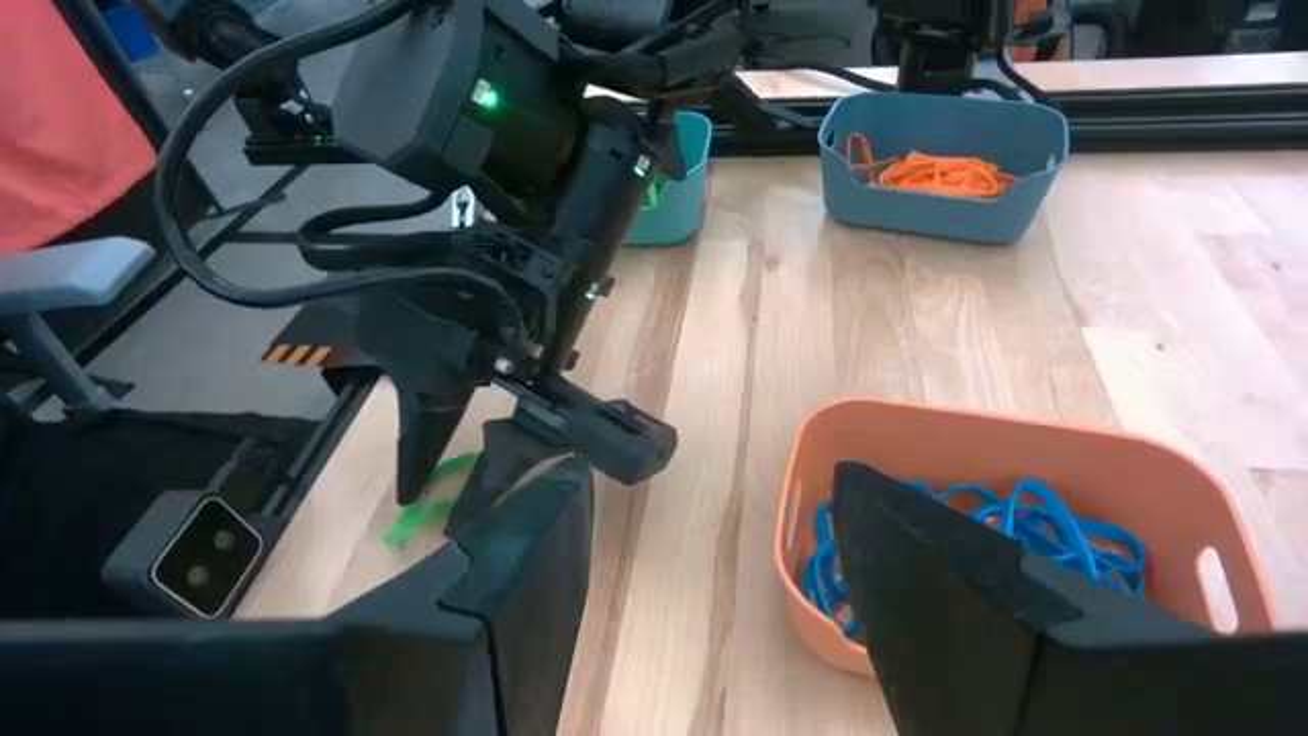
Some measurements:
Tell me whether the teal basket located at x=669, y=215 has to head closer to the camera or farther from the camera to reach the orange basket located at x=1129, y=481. closer
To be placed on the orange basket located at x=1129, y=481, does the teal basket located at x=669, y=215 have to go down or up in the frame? down
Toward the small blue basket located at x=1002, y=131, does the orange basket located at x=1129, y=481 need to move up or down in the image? up
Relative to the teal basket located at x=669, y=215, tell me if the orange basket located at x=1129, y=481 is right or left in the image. right
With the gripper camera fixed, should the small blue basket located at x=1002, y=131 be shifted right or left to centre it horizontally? left
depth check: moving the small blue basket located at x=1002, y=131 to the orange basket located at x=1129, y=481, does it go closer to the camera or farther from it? closer
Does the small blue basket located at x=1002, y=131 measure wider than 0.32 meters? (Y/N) N.
